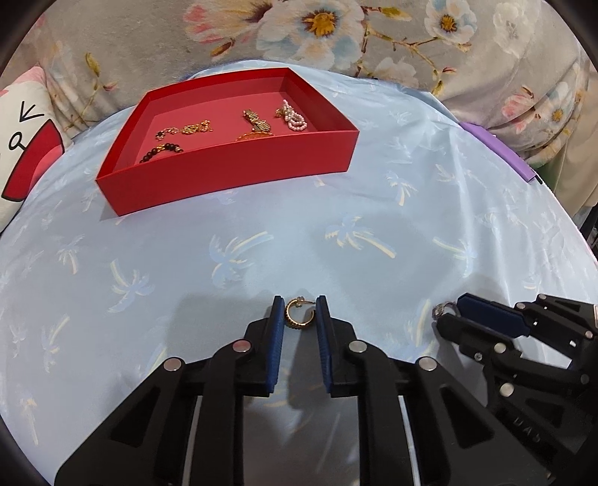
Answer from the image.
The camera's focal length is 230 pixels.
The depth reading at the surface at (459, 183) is 23.4 centimetres.
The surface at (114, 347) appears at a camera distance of 9.9 centimetres.
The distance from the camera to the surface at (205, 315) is 12.3 centimetres.
